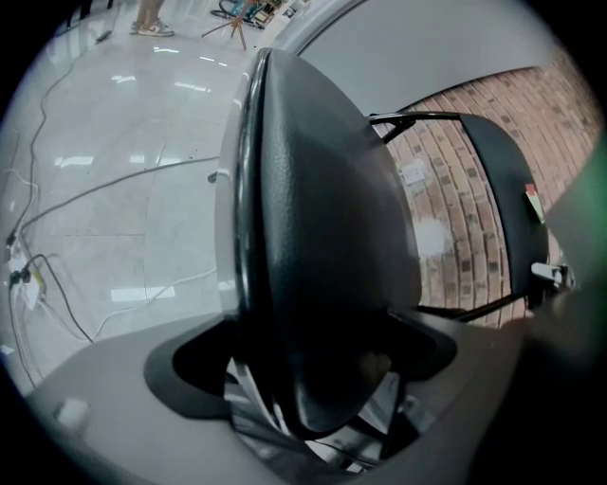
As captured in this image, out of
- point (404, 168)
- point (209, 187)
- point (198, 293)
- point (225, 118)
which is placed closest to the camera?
point (198, 293)

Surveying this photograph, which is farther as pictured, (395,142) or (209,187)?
(395,142)

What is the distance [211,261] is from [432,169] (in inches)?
34.50

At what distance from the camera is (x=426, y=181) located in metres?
0.474

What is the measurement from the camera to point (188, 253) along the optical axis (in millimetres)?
324

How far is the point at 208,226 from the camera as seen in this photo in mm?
362

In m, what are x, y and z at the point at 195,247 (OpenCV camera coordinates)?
(-0.301, 0.015, 0.337)

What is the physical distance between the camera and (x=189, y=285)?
0.314 m

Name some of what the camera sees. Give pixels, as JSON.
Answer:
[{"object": "seat", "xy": [321, 237]}]

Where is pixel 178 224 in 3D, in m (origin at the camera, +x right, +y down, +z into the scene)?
(-0.349, -0.051, 0.317)

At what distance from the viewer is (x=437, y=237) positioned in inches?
17.85

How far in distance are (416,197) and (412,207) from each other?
0.050 m

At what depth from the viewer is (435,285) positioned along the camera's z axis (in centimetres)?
45.1

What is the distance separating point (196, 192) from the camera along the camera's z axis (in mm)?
351

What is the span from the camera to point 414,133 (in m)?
0.471

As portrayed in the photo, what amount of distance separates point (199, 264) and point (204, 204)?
175 millimetres

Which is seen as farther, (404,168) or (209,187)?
(404,168)

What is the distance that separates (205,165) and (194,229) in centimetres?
21.3
